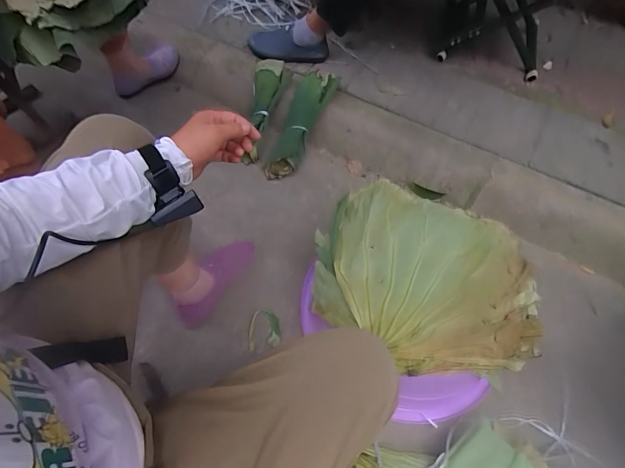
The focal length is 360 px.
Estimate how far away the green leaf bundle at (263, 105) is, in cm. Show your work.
Endpoints: (270, 59), (254, 162)
True size ≈ 33.0 cm
Apparent size = √((270 - 254)² + (162 - 59)²) = 104 px
Depth = focal length · true size / apparent size = 360 · 33.0 / 104 = 114.2 cm
